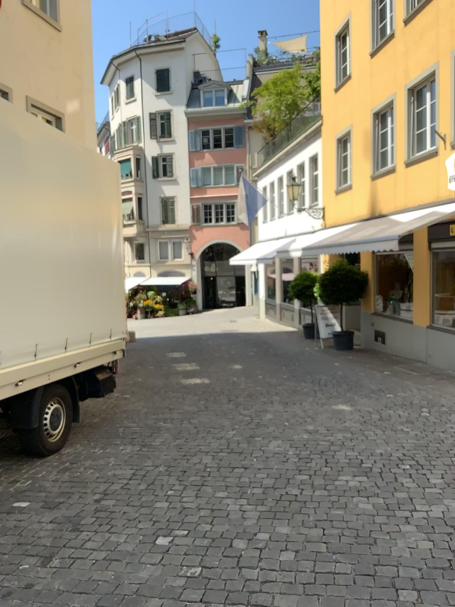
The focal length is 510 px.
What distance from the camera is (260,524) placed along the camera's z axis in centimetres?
320

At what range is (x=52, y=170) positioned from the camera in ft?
16.0

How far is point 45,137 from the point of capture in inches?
187

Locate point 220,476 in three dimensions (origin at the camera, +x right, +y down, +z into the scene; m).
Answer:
(-0.06, 1.40, 4.08)

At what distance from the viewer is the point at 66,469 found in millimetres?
4438

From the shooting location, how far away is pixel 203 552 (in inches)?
113

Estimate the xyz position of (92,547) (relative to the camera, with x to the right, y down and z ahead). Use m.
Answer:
(-0.80, 1.45, 3.02)

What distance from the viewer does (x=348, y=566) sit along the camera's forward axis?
2.66 meters

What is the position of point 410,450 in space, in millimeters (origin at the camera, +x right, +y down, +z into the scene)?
(1629, 1335, 4578)

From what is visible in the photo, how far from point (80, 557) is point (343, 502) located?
1.73m

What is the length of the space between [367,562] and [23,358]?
311 centimetres

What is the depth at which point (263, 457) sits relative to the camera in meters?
4.51

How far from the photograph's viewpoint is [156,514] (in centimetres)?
342

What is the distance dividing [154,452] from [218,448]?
60 centimetres

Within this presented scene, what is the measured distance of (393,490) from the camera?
366 cm
